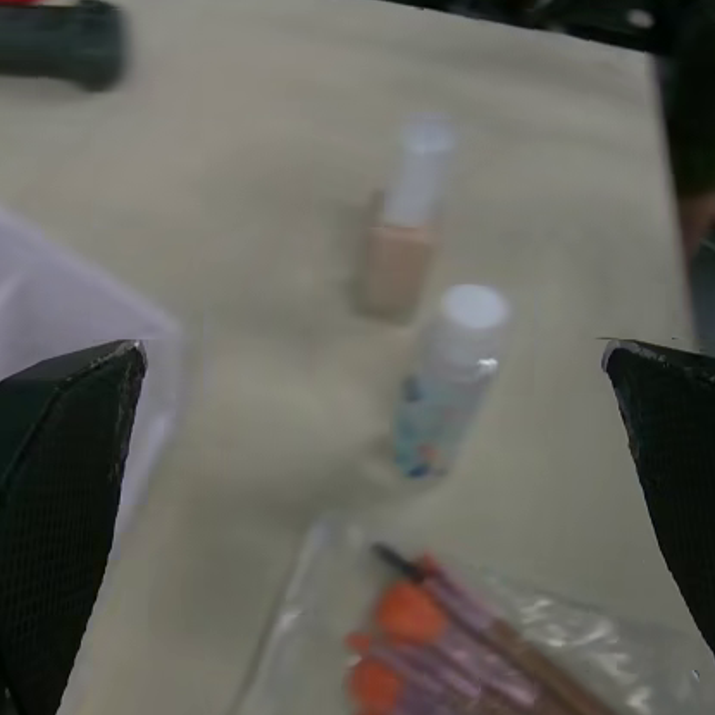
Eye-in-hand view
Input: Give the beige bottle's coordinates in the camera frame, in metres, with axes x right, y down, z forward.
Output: [0.046, -0.047, 0.321]
